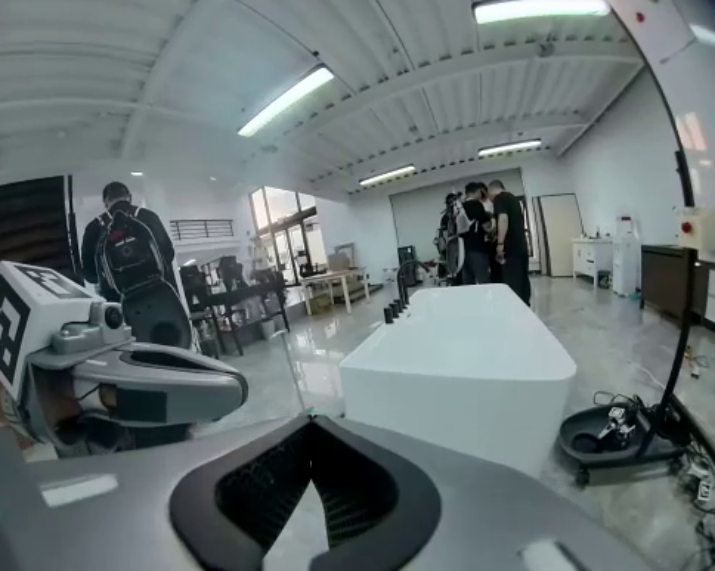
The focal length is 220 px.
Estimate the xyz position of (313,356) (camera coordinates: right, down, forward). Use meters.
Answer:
(-0.435, 0.724, 2.156)

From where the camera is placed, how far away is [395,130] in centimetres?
315.5

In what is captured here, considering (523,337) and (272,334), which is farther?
(272,334)

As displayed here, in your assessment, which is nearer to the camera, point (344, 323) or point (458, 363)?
point (458, 363)

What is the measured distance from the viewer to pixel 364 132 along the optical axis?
3.06 m

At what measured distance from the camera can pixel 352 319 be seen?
10.736 feet

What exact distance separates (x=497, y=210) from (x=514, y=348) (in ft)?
6.56

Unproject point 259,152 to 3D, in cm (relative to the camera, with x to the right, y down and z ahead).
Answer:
(-134.2, -198.4, 284.5)

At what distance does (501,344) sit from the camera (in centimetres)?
67.4

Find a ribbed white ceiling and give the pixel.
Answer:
(142, 33)

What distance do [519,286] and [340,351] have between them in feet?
6.47

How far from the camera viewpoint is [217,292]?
243.7 cm

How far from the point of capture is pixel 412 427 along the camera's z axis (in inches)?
24.38

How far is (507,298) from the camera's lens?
1216 mm

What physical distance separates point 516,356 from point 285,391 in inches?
60.91

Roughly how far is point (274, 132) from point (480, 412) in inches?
131.91

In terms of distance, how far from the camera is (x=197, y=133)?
1.93m

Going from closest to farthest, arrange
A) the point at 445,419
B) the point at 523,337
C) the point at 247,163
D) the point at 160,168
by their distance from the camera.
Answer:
the point at 445,419 → the point at 523,337 → the point at 160,168 → the point at 247,163
